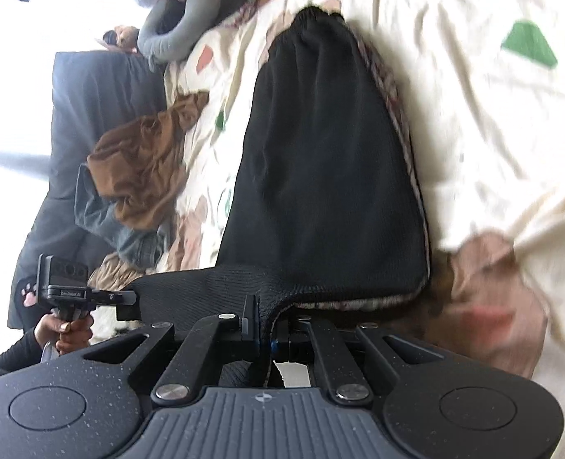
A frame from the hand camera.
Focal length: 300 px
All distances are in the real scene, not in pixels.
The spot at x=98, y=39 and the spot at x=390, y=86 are 1.027 m apart.
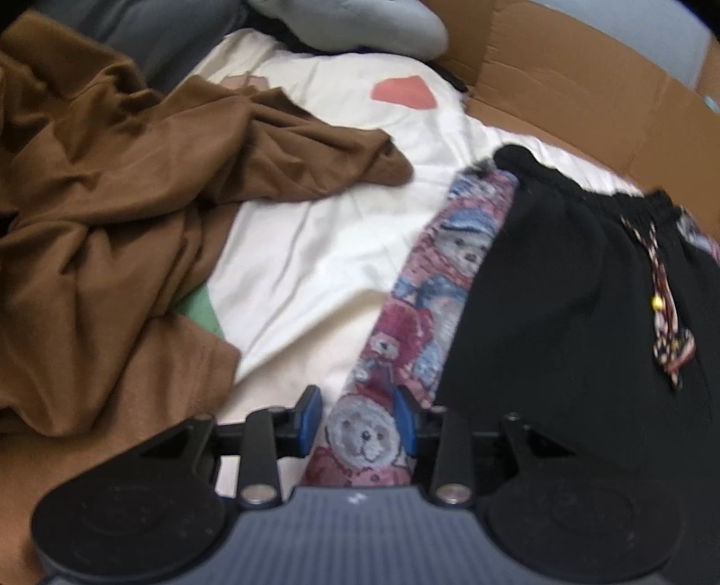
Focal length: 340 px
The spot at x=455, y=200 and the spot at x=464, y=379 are 0.121 m apart.
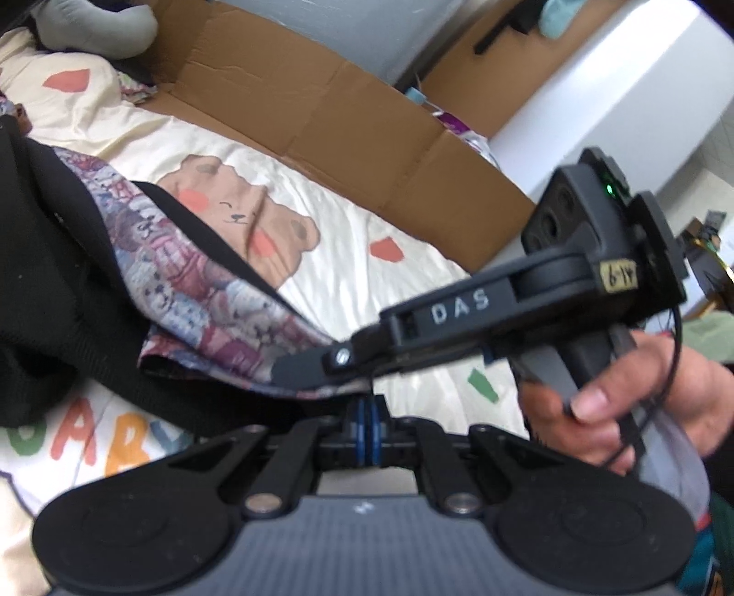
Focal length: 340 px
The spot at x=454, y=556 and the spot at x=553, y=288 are 0.086 m apart.
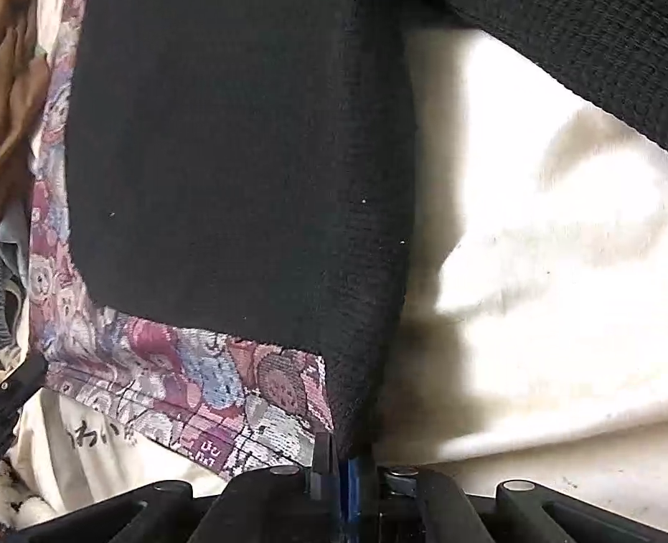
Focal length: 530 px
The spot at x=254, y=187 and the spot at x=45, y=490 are 0.449 m apart.
